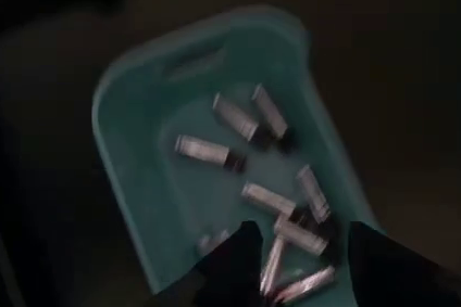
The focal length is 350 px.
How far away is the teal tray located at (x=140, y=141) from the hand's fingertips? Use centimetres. Approximately 12.3 centimetres
